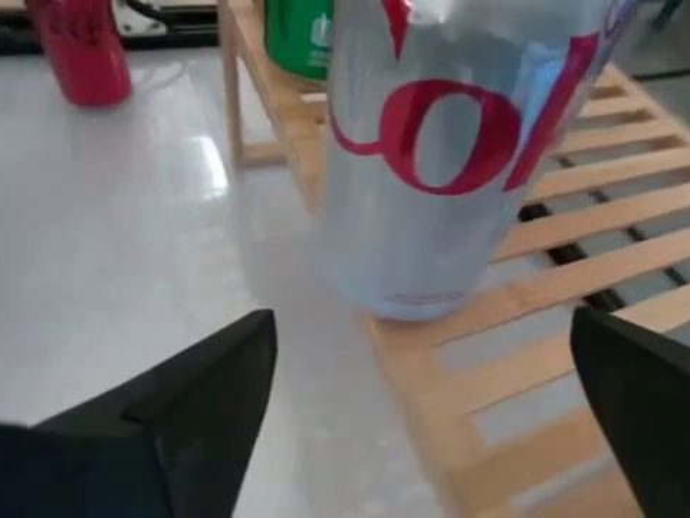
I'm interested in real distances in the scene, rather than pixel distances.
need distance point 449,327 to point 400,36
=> 10.8 centimetres
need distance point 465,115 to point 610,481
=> 12.5 centimetres
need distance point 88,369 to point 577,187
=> 32.0 centimetres
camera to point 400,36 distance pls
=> 9.6 centimetres
